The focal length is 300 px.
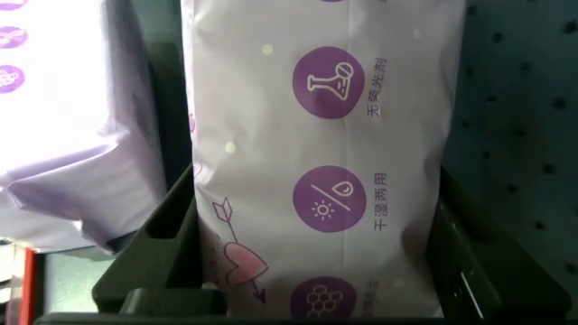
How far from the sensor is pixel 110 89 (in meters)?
0.155

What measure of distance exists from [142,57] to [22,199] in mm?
143

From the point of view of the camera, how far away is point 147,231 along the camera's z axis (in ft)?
0.268

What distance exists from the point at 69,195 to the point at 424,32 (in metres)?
0.170

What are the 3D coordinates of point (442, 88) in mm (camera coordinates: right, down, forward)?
(47, -23, 89)

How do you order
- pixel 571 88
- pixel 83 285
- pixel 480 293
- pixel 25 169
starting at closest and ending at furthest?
pixel 480 293, pixel 25 169, pixel 571 88, pixel 83 285

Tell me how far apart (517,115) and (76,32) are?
0.266 m

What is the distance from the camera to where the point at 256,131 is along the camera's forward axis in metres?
0.083

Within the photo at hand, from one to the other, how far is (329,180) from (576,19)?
169mm

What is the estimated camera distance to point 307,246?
0.284ft

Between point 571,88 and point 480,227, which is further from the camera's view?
point 571,88

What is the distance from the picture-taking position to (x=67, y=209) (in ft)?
0.509

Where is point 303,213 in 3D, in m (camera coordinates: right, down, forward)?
(0.005, 0.014, 0.086)

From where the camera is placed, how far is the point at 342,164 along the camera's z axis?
0.084 metres

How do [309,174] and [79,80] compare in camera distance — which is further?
[79,80]

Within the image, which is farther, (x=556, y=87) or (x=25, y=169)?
(x=556, y=87)

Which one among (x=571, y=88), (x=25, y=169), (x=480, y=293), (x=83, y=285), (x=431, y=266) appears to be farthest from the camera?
(x=83, y=285)

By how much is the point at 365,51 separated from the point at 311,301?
7.4 cm

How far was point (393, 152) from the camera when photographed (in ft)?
0.282

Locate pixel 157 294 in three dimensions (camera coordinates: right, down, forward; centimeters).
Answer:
(-2.8, 2.8, 6.4)

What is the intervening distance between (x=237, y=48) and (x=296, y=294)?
7.3 centimetres

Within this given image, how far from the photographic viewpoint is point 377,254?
8.8 cm

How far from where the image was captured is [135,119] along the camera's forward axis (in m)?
0.165
